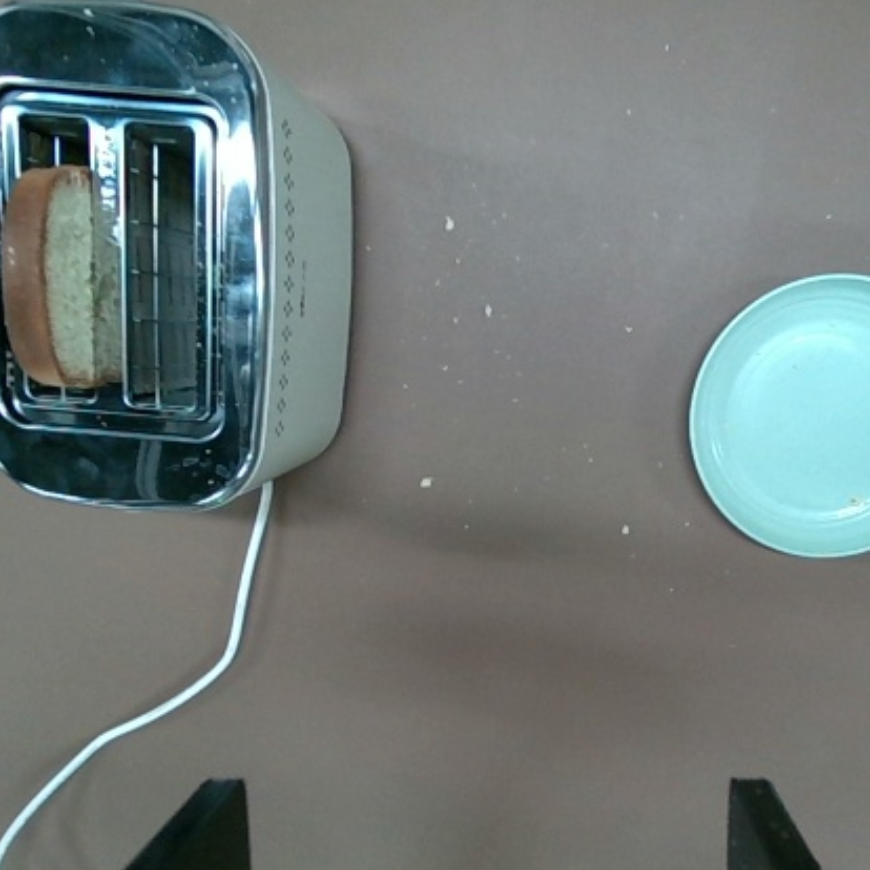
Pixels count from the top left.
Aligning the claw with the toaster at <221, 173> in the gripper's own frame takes 14.6 cm left and 19.4 cm up.
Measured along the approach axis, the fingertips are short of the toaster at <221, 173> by 24.6 cm.
